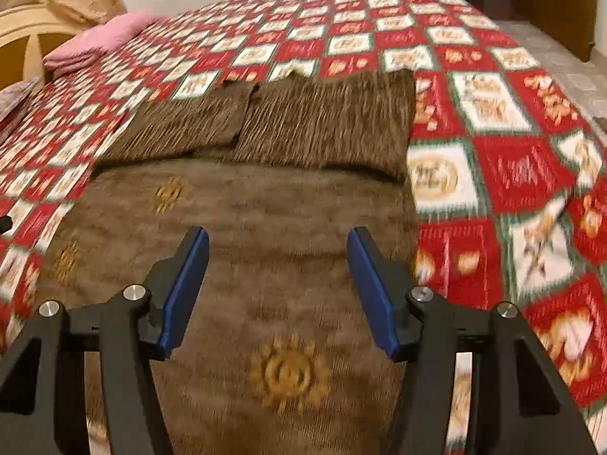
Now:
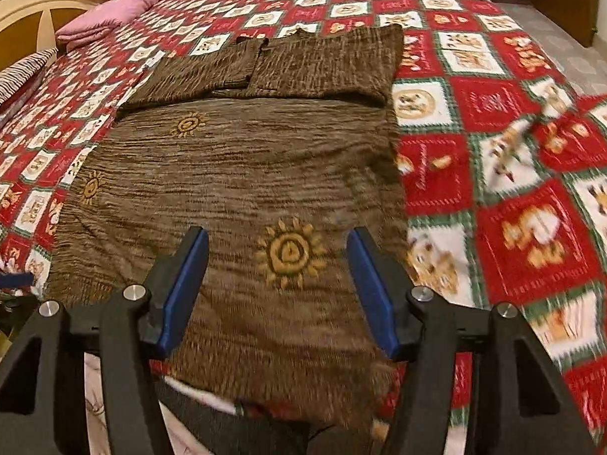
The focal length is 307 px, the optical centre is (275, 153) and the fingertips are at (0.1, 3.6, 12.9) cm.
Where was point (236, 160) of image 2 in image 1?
[222, 253]
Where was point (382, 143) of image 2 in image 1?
[398, 241]
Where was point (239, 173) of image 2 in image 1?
[227, 269]
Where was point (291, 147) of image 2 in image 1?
[287, 242]
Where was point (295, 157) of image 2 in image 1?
[292, 256]
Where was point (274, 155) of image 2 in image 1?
[267, 251]
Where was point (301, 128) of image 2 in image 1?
[299, 213]
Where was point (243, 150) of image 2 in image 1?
[229, 243]
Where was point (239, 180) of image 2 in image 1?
[227, 279]
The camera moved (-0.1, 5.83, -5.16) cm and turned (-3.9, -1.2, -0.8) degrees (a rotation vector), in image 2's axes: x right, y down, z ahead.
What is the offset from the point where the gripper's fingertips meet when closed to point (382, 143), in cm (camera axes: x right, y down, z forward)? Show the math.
In image 1: (398, 241)
Lens distortion: too large to triangulate
Depth ~ 24.6 cm
Right of the camera ~ 9.0 cm
Down from the camera ~ -0.9 cm
Offset = (right, down, depth) - fingertips = (9.0, -0.9, 24.6) - (0.1, 3.6, 12.9) = (8.9, -4.5, 11.7) cm
If I closed now, would that point be between the fingertips? no
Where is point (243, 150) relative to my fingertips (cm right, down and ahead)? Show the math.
In image 1: (229, 243)
Lens distortion: small
Without the rotation = (229, 243) rotated by (3.9, 1.2, 0.8) degrees = (235, 220)
Shift in y = 220 - 150 = 70 px
Pixels from centre = 220 - 153 = 67 px
Depth = (focal length * move down - pixels from centre * move ahead) / shift = (307 * 5.83 - 67 * (-5.16)) / 70 = (1789.81 - (-345.72)) / 70 = 2135.53 / 70 = 30.5 cm
Right of the camera = (x - centre x) * depth / focal length = (243 - 275) * 30.5 / 307 = -3.2 cm
Down from the camera = (y - centre y) * depth / focal length = (150 - 153) * 30.5 / 307 = -0.3 cm
Offset = (right, down, depth) - fingertips = (-3.2, -0.3, 30.5) - (0.1, 3.6, 12.9) = (-3.3, -3.9, 17.6) cm
If I closed now, would that point be between the fingertips? no
